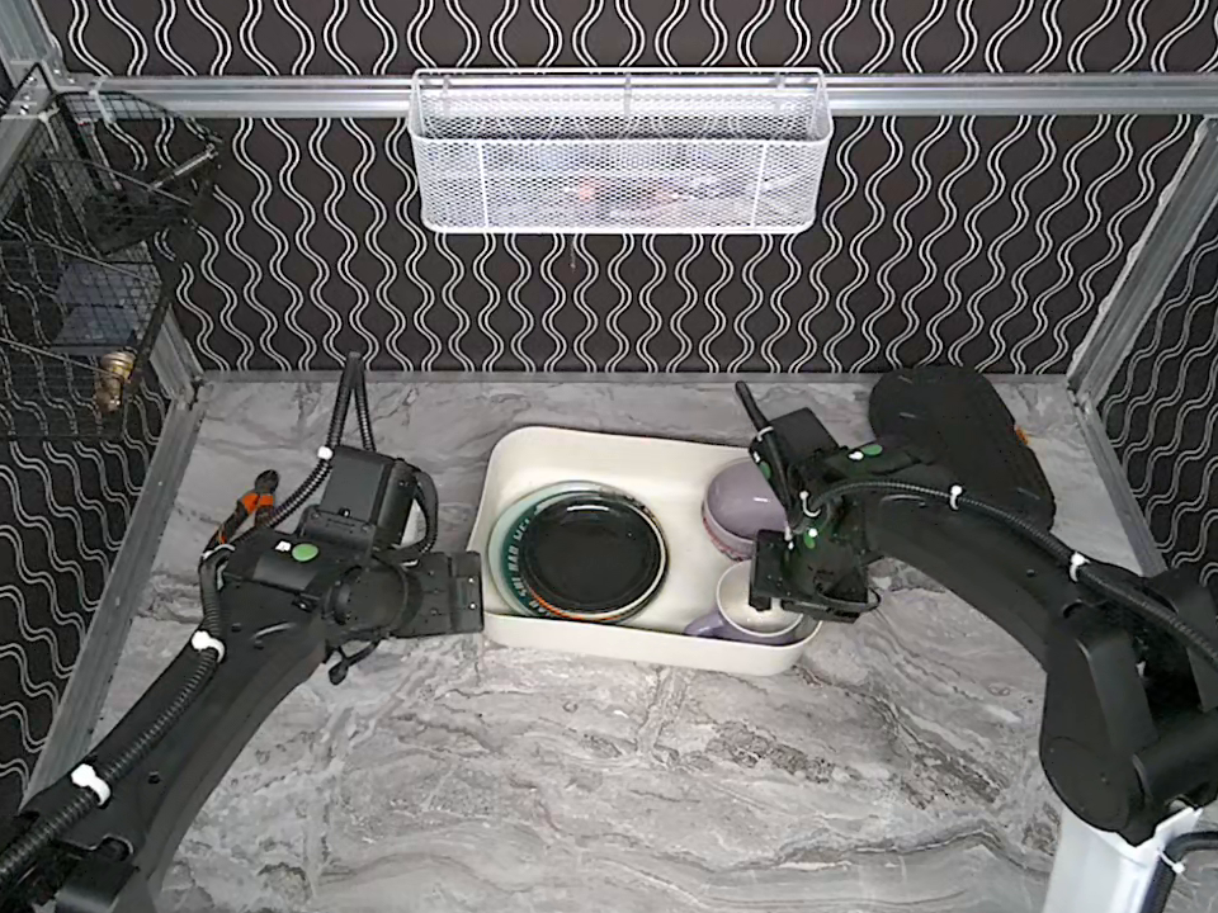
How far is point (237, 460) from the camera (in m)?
1.149
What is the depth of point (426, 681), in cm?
96.1
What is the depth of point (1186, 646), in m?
0.516
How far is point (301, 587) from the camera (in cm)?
56.9
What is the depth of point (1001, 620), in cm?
57.9
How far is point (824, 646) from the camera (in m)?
0.987
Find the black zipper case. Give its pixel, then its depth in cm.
(976, 415), 111.0 cm
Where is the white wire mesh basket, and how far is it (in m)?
(736, 161), 0.963 m
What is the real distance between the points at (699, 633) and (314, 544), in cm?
44.4
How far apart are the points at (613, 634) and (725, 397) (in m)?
0.402
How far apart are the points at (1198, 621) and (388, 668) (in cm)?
71.4
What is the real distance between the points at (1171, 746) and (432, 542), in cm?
50.2
